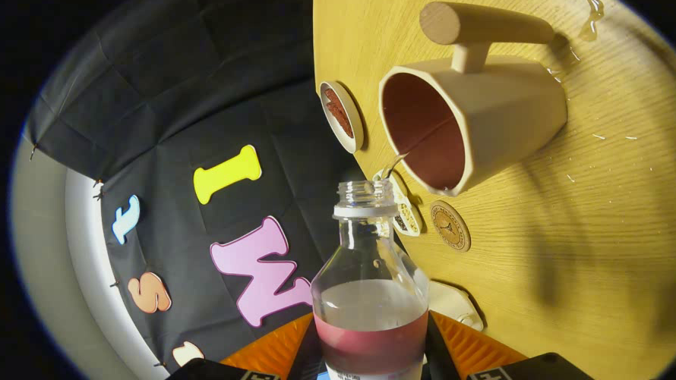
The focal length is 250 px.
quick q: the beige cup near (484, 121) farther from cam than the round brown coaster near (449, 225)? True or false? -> false
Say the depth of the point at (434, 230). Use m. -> Seen from the camera, the point at (434, 230) lies at a depth of 0.421m.
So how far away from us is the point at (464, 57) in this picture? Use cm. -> Looking through the camera, the point at (464, 57) is about 6.9cm away.
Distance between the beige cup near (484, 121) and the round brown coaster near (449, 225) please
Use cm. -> distance from the beige cup near (484, 121) to the round brown coaster near (449, 225) is roughly 31.5cm
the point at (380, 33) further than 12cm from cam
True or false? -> true
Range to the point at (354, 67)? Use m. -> Relative to the camera, the point at (354, 67) sits at a depth of 0.436m.
